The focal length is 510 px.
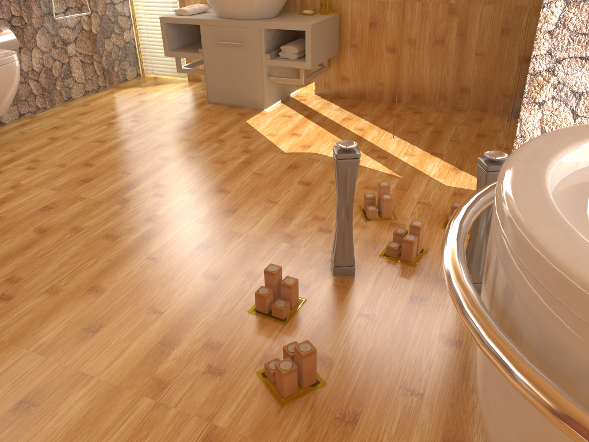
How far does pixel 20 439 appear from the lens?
1236 millimetres

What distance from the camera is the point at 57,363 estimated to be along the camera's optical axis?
1.45m

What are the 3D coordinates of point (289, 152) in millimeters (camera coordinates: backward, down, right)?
(-2817, -376, -27)

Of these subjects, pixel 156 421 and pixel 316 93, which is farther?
pixel 316 93

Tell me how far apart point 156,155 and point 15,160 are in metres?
0.76

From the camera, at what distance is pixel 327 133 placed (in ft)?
10.1

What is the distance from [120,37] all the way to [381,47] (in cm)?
209

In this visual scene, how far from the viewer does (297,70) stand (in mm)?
3807

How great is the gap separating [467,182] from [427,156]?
346 millimetres

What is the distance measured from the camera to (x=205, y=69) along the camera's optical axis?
11.7 feet

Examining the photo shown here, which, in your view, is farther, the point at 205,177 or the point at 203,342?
the point at 205,177

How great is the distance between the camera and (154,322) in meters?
1.60

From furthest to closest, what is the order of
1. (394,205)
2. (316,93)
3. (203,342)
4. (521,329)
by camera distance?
(316,93)
(394,205)
(203,342)
(521,329)

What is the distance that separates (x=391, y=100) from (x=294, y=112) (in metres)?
0.71

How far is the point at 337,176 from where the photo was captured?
5.30 ft

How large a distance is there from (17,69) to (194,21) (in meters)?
1.16

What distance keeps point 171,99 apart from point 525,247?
3.43m

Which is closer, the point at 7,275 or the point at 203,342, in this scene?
the point at 203,342

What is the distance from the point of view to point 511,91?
3147 mm

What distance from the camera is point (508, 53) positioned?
3.00 meters

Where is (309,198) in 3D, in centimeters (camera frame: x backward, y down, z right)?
(-233, -10, 7)

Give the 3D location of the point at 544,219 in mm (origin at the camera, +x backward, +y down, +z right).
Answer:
(-731, -2, 358)

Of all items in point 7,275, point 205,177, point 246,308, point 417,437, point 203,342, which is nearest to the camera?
point 417,437
